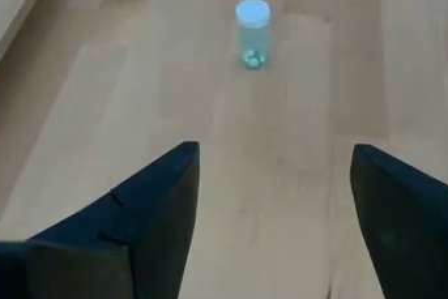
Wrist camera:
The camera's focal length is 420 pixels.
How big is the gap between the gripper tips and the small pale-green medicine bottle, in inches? About 9.3 inches.
